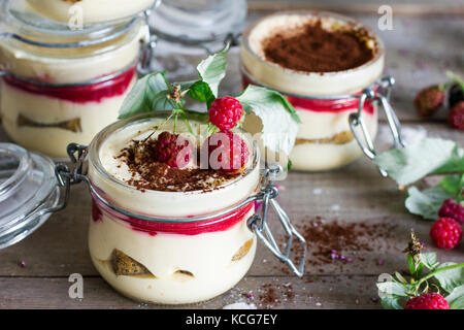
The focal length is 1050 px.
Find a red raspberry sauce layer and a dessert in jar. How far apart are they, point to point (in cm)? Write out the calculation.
Red raspberry sauce layer: pixel (172, 227), depth ≈ 49.6 cm
Dessert in jar: pixel (173, 202), depth ≈ 48.7 cm
Offset across the image ≈ 1.2 cm
Depth offset = 49.6 - 48.7 = 0.9 cm
Straight-line distance = √(offset across the image² + depth offset²) = √(1.2² + 0.9²) = 1.5 cm
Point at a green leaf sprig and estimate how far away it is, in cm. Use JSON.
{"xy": [207, 93], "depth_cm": 53.2}
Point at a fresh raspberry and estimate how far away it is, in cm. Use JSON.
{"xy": [227, 149], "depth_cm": 50.5}
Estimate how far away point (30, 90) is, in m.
0.601
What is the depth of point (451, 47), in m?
0.775
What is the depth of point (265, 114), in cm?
53.5
